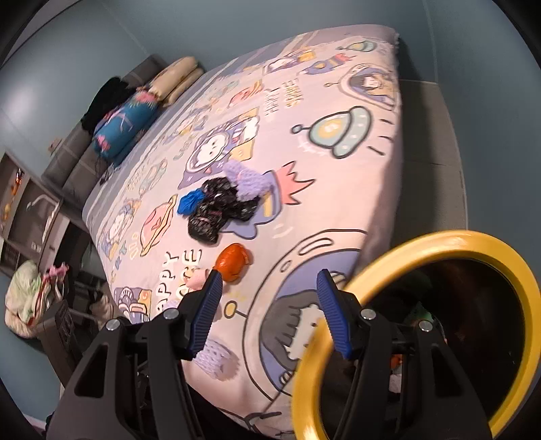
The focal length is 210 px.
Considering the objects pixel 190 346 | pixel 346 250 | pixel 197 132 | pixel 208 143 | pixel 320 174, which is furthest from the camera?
pixel 197 132

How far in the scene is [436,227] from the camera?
1.925 feet

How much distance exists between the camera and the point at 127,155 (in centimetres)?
130.1

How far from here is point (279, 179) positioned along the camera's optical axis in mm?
366

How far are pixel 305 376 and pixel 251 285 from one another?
0.528ft

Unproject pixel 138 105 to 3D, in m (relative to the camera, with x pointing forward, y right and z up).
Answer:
(1.204, -1.040, 0.901)

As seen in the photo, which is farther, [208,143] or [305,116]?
[208,143]

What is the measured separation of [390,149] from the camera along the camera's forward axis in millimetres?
306

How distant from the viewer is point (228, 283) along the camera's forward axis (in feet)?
0.997

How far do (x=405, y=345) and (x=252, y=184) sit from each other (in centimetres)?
33.2

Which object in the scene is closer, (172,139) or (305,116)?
(305,116)

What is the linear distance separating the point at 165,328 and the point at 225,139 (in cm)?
56.7

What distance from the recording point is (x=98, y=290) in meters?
1.336

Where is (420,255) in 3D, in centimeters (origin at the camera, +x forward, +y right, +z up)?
(14.6, 13.2, -3.1)

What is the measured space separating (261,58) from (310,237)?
48.32 inches

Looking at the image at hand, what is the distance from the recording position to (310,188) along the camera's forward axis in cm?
32.5

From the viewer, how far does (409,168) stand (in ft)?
2.455

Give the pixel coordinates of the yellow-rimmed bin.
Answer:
[449,242]
